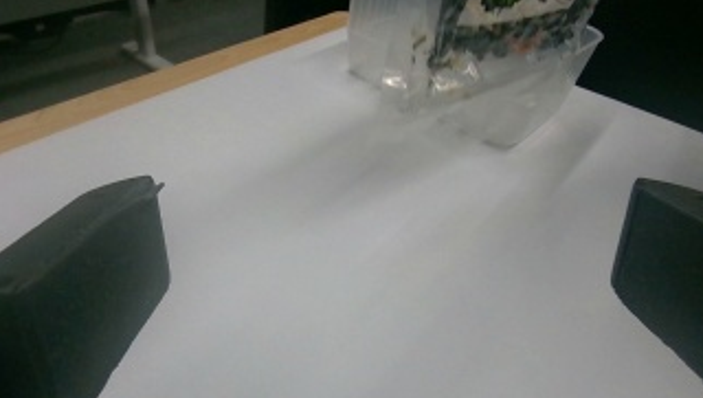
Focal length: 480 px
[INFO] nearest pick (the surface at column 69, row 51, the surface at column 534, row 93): The surface at column 534, row 93
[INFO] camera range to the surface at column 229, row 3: 7.7ft
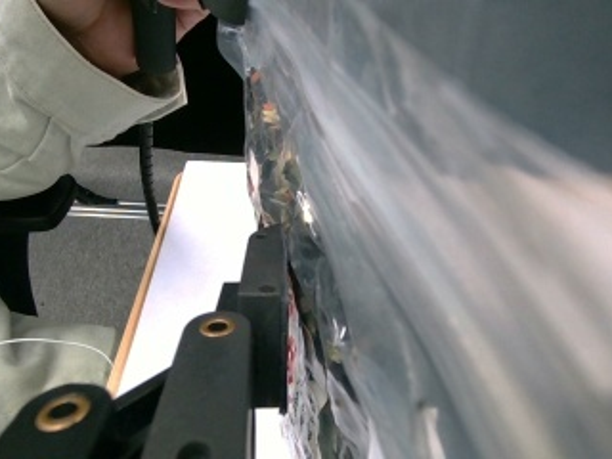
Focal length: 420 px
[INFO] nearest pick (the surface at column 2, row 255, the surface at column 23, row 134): The surface at column 23, row 134
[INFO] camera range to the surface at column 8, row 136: 1.0ft
